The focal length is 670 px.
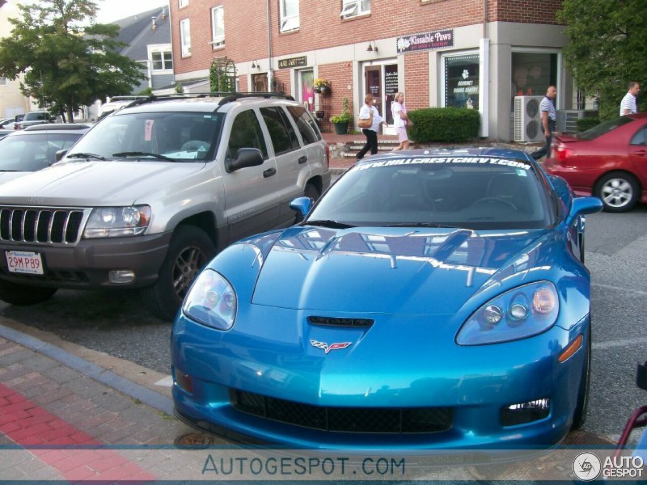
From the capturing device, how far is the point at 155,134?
256 inches

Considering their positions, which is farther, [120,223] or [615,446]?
[120,223]

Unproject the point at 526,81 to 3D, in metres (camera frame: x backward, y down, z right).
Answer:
(-19.12, -4.58, 5.79)

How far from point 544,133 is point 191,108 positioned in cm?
1026

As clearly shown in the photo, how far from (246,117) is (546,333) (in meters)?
4.71

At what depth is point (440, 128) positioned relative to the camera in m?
18.0

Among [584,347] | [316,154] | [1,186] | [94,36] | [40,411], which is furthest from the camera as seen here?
[94,36]

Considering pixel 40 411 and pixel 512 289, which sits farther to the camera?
pixel 40 411

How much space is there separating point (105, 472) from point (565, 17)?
1676cm

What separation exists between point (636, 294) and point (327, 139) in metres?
17.0

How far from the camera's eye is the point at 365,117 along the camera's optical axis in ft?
52.7

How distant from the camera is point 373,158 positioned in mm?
5070

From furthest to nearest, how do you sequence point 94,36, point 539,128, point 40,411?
1. point 94,36
2. point 539,128
3. point 40,411

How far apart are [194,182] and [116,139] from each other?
139 centimetres

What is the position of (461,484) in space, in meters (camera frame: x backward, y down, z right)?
(-3.06, 1.10, 0.63)

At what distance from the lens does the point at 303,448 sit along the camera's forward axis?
2.79 m

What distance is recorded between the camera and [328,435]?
2.80 meters

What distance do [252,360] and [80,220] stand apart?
2.75 metres

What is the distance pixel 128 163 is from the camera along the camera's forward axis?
6.01 meters

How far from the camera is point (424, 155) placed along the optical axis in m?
4.90

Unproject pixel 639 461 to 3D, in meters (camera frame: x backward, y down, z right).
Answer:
(-2.26, 0.74, 1.06)

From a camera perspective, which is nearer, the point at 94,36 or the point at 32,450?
the point at 32,450

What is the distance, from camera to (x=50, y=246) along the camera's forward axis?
5.14 metres
